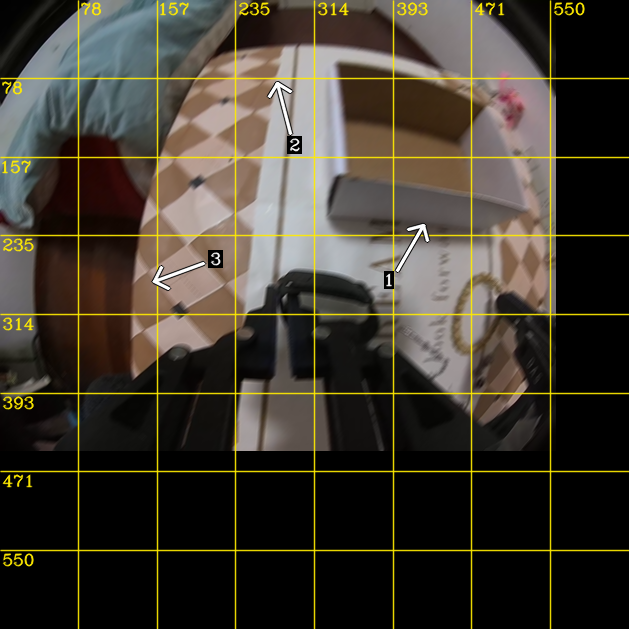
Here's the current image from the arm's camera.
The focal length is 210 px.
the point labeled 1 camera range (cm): 17.1
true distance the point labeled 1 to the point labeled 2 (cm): 24.4
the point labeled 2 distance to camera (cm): 22.9
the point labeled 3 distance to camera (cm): 18.9
